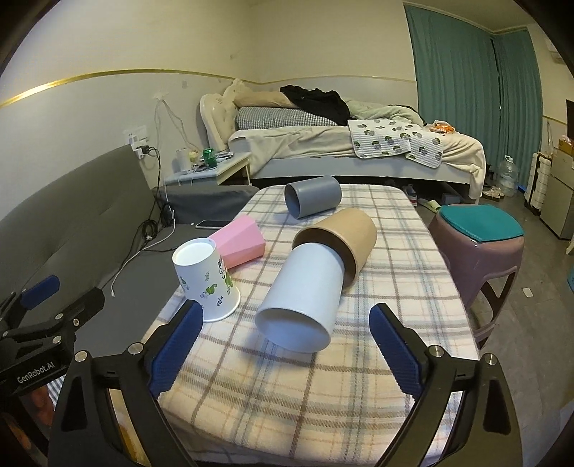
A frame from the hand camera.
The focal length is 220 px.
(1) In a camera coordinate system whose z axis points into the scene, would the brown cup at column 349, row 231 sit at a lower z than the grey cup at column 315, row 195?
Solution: Yes.
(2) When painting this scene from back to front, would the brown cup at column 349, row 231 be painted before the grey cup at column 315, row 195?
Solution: No.
